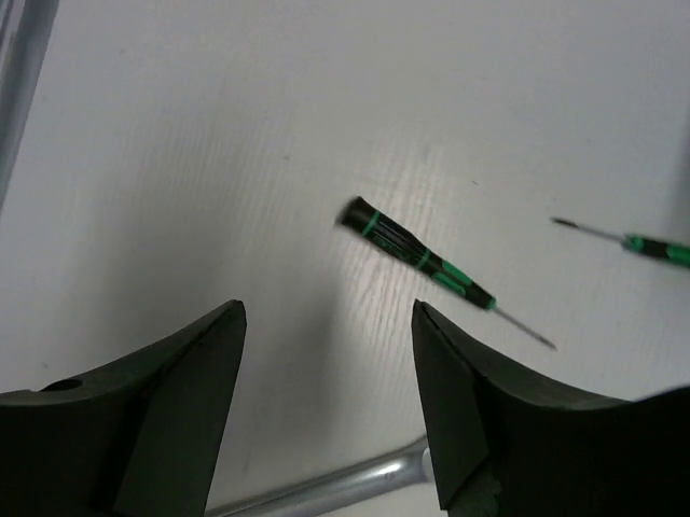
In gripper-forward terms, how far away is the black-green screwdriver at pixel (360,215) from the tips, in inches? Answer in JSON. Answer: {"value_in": 3.2}
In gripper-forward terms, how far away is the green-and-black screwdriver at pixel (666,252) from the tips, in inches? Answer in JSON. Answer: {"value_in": 3.3}
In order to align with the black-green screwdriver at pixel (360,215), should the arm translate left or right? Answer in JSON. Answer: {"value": "right"}
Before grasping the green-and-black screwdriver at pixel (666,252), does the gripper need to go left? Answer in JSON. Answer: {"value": false}
